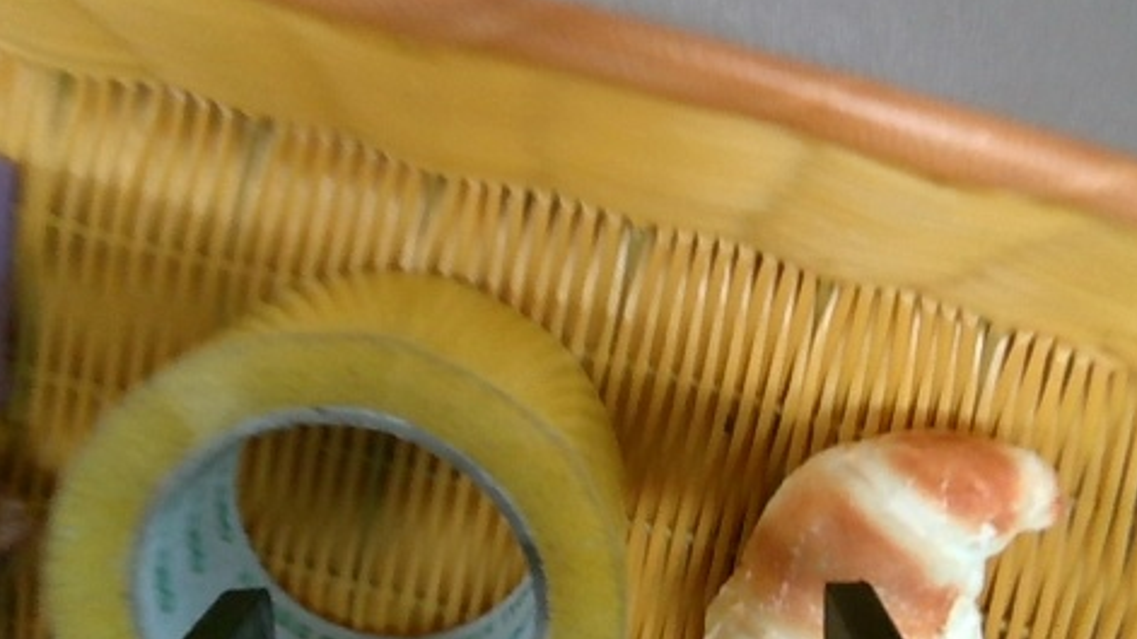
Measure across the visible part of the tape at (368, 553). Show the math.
True size ~ 10.8 cm
Edges: (46, 559), (623, 549)
Size in pixels = sqrt((623 - 46)**2 + (559 - 549)**2) = 577 px
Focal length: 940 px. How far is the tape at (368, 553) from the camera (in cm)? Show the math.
Distance from the camera = focal length * true size / size in pixels = 940 * 10.8 / 577 = 17.6 cm
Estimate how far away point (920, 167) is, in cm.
14.1
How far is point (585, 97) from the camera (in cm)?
14.5
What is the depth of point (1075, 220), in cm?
14.5
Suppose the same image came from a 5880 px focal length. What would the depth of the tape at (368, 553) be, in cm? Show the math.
Distance from the camera = focal length * true size / size in pixels = 5880 * 10.8 / 577 = 110.1 cm
